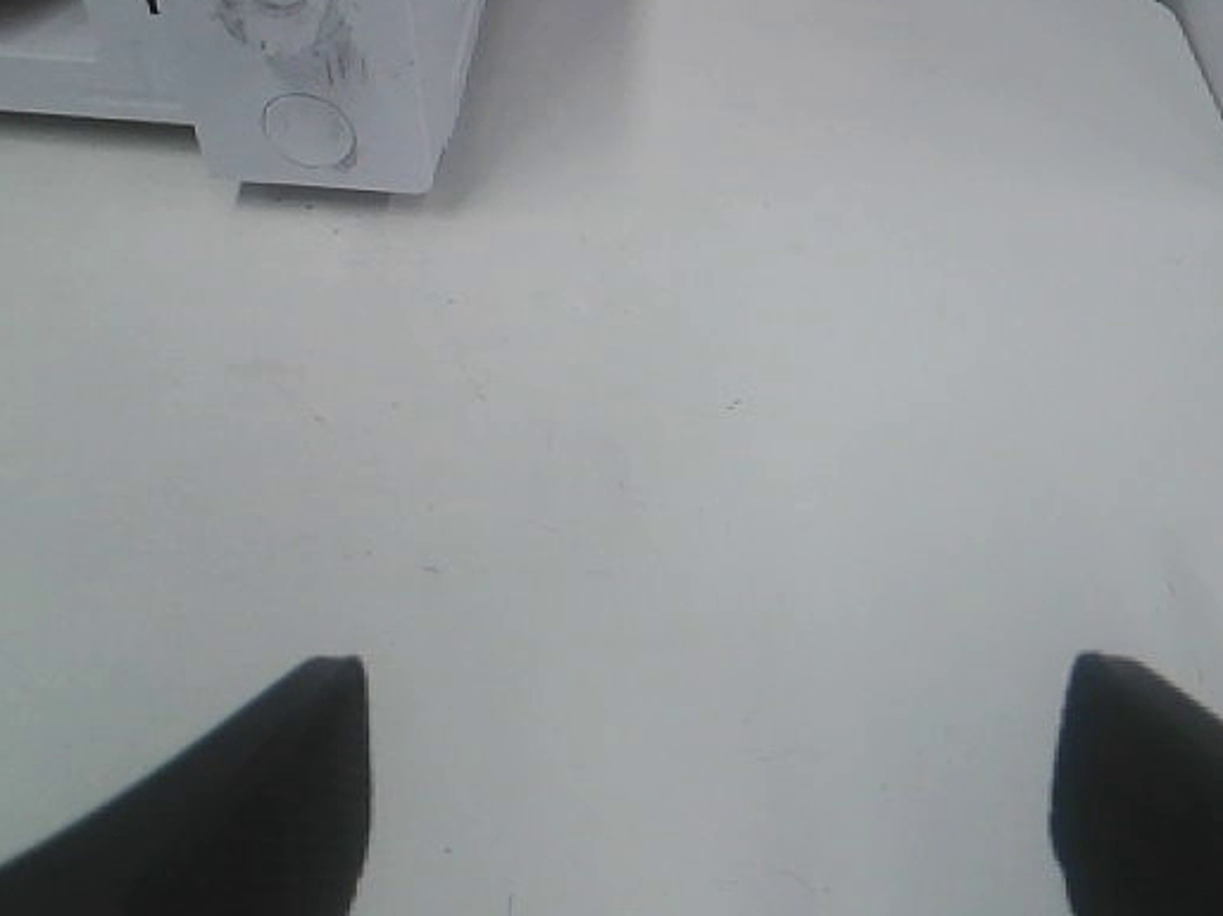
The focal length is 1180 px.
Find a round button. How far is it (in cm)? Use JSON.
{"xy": [308, 127], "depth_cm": 48.4}
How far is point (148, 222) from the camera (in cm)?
51.2
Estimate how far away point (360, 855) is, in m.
0.12
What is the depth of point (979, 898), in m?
0.35
